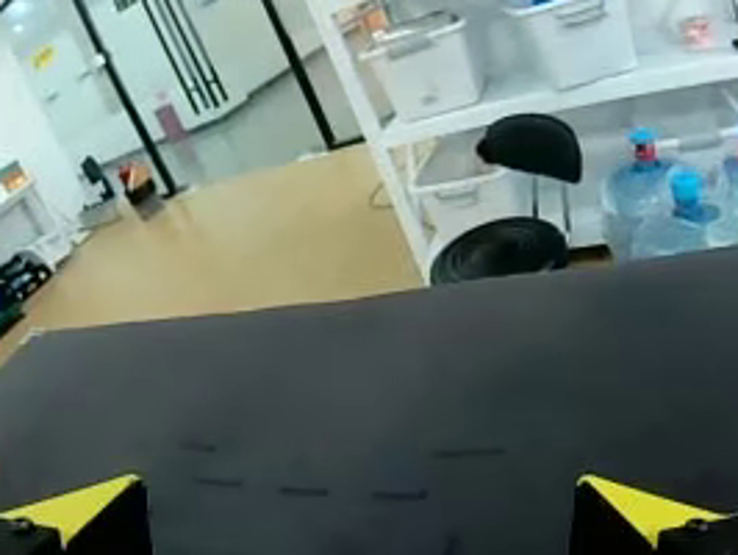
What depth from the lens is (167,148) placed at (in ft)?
13.87

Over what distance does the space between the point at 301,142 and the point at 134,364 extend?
3.38m

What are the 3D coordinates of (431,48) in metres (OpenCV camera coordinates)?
(0.160, -0.593, 1.434)

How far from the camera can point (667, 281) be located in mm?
386

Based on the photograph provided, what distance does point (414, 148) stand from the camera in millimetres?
1788

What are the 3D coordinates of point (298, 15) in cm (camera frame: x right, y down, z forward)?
(-43.1, -158.4, 328.2)

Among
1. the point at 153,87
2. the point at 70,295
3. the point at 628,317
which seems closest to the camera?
the point at 628,317

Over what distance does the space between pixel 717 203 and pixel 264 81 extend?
3163mm

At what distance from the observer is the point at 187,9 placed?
11.394ft

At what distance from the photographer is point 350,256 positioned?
7.899 feet

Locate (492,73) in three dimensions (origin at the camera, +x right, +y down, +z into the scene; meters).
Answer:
(0.375, -0.623, 1.689)

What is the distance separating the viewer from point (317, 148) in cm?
380.7

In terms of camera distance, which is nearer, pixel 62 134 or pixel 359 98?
pixel 359 98

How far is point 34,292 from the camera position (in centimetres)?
375.2

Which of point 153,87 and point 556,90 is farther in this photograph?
point 153,87

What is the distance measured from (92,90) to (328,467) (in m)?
4.60

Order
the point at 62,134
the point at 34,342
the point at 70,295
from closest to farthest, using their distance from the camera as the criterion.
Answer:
the point at 34,342 → the point at 70,295 → the point at 62,134

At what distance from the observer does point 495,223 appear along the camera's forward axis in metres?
1.37

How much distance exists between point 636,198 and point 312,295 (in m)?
1.36

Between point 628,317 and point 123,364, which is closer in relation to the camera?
point 628,317

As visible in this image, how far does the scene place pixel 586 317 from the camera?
39.1 centimetres

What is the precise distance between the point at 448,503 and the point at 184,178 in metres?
4.38

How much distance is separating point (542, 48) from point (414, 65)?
1.126ft
